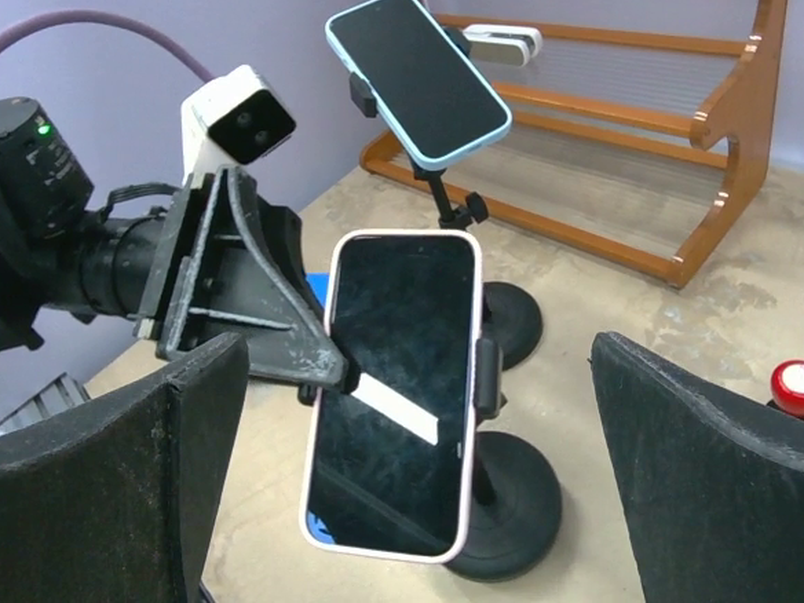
Would a straight-line move of 700 millimetres from the gripper's fingertips be too short to reach the red-topped knob?
no

Getting the black round-based phone stand at (514, 527) to the red-topped knob means moving it which way on screen, right or left?
right

In the image, to move the red-topped knob to the black round-based phone stand at (514, 527), is the direction down or up?
down

